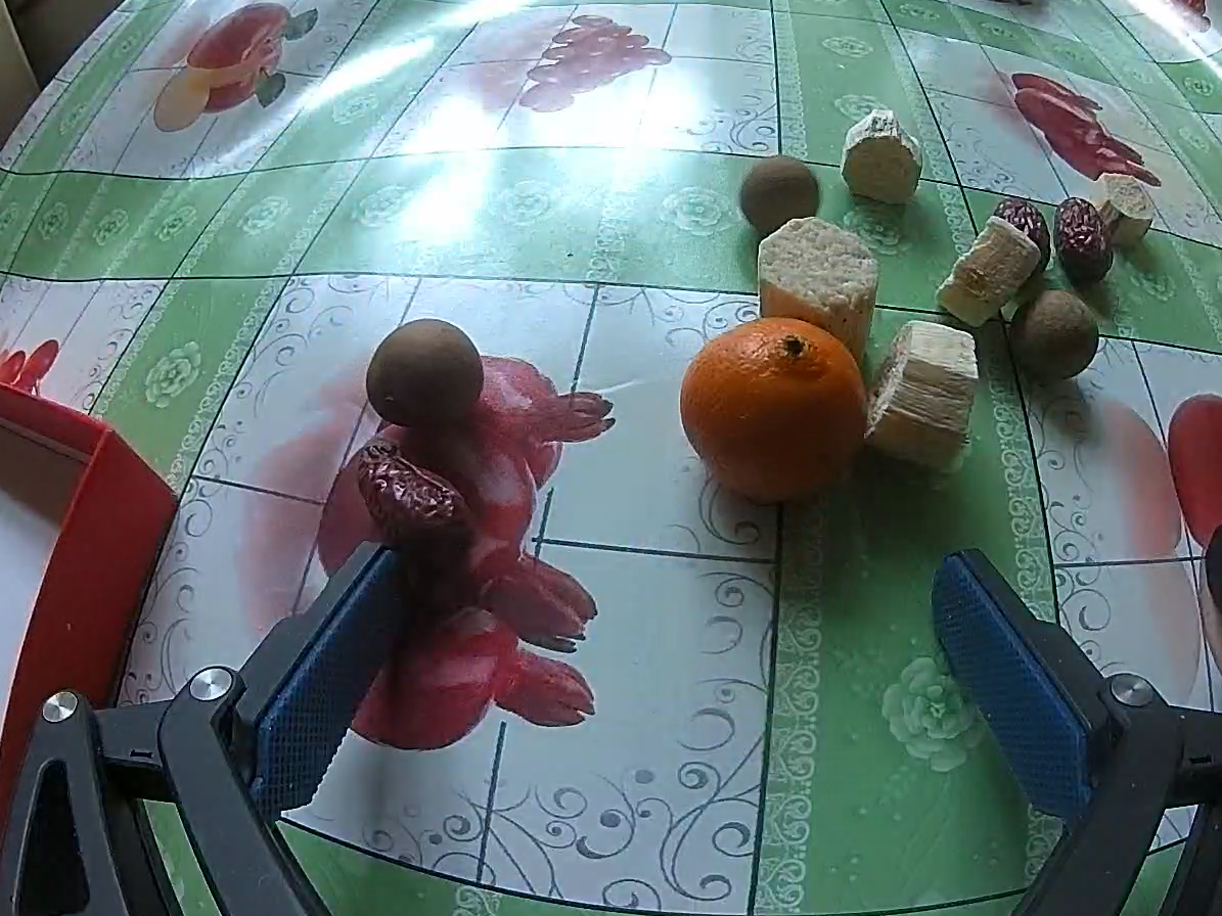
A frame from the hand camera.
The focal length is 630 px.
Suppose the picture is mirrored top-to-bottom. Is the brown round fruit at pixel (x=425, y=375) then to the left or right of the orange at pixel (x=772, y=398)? left
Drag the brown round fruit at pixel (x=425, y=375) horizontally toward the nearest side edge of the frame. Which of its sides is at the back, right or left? right
